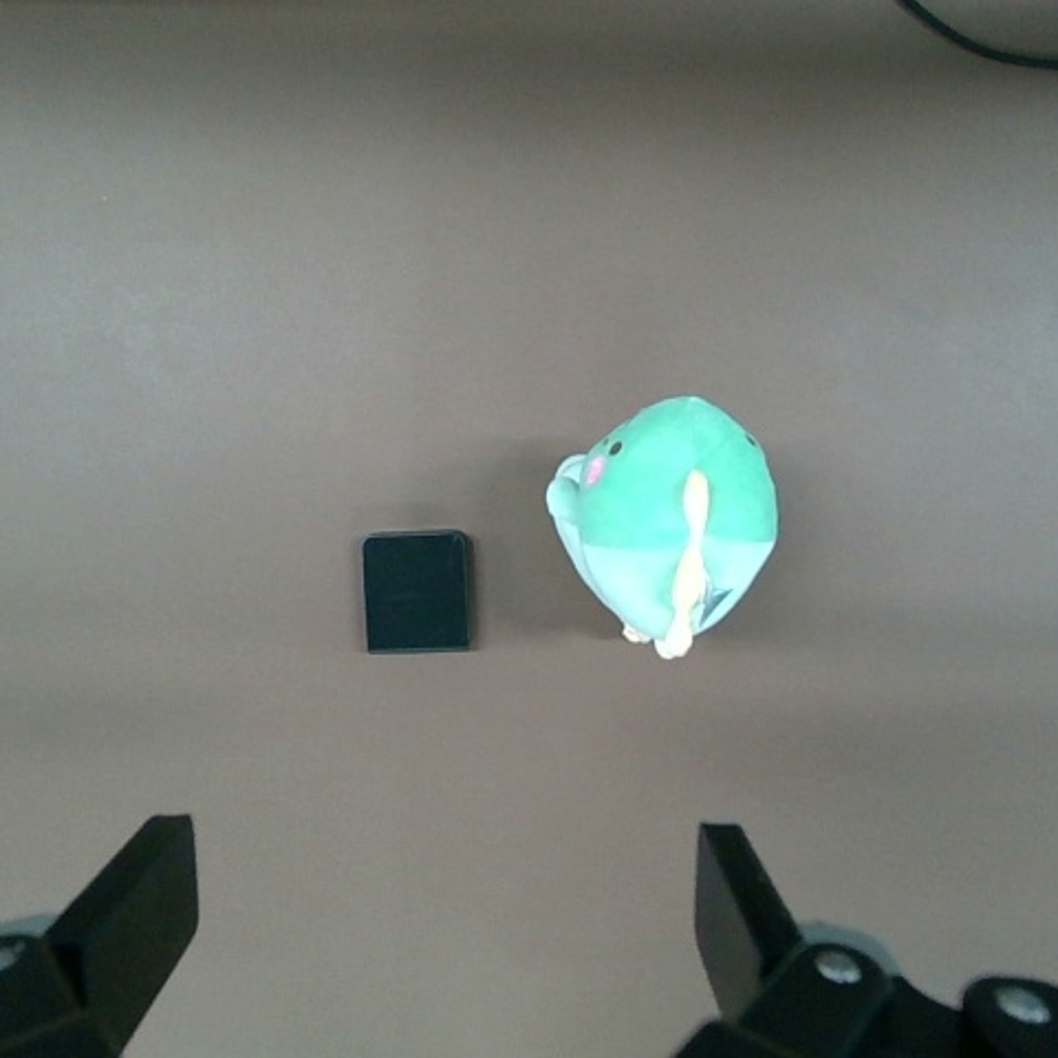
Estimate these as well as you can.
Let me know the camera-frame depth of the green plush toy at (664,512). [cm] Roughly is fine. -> Around 41 cm
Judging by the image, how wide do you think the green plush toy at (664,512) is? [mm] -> Around 112 mm
